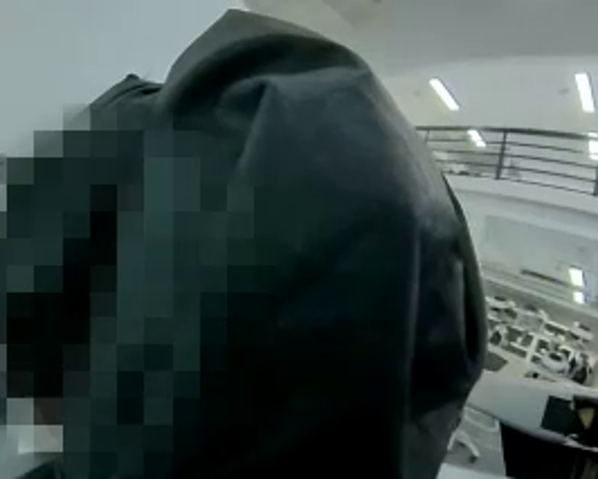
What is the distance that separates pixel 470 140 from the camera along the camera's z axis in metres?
5.815

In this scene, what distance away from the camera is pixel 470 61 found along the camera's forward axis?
5732 mm

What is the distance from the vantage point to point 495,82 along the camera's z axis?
569.4 centimetres

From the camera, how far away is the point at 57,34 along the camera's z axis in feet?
5.916

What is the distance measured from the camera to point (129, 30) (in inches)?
84.12

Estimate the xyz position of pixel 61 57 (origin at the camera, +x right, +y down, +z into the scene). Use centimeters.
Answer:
(-154.0, -133.8, 185.7)

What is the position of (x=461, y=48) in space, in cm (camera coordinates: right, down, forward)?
(290.1, -325.7, 558.4)

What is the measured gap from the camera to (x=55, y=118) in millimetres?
1900

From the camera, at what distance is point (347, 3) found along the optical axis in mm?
5842

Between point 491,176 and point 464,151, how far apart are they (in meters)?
0.657

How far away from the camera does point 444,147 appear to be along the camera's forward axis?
19.758 ft

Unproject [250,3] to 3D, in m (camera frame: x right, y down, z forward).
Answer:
(-0.739, -4.856, 6.349)

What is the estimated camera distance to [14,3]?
5.131 ft

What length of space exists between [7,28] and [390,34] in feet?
20.399

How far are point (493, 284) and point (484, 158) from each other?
2.032 metres
